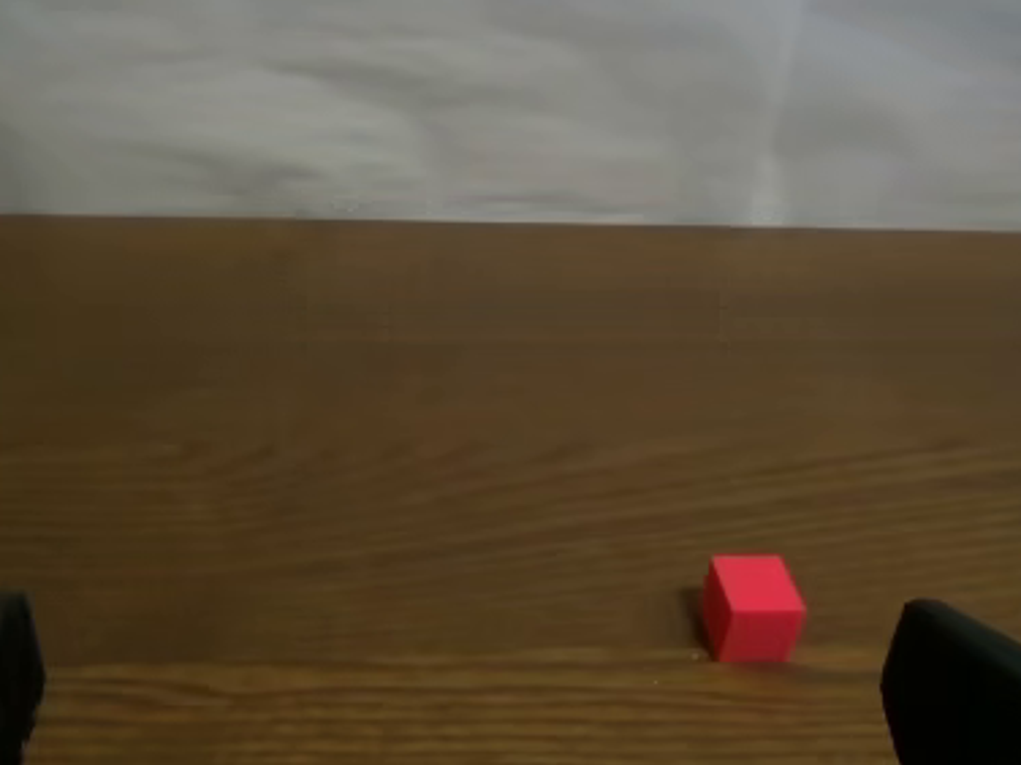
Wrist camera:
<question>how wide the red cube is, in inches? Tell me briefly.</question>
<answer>Just about 1.3 in.</answer>
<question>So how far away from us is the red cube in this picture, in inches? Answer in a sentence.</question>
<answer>It's about 11.9 in away.</answer>
